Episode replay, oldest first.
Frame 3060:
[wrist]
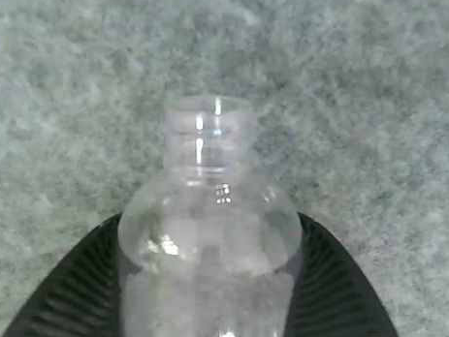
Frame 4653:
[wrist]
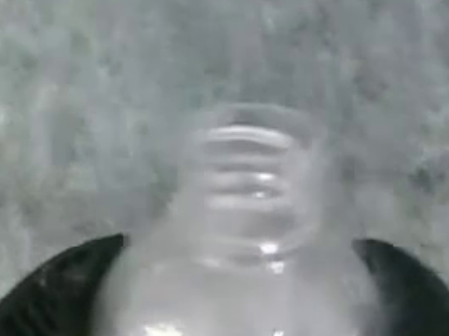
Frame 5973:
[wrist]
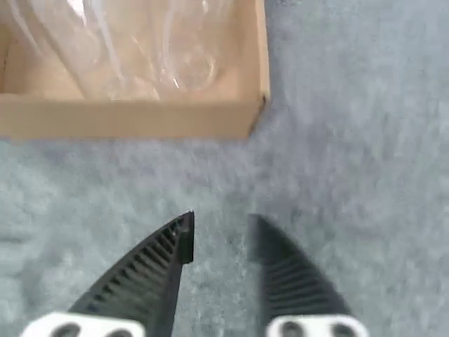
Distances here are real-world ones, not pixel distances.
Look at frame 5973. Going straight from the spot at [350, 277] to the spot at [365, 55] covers 15.8 centimeters.
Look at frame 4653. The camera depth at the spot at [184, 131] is 12.6 centimeters.
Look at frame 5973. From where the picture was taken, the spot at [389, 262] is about 18.7 centimeters away.
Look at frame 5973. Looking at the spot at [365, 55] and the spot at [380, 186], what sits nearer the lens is the spot at [380, 186].
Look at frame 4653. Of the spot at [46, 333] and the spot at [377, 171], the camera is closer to the spot at [46, 333].
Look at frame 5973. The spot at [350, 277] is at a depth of 18.1 centimeters.
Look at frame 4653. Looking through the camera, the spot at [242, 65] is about 12.2 centimeters away.
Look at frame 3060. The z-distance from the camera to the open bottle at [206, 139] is 10.6 centimeters.
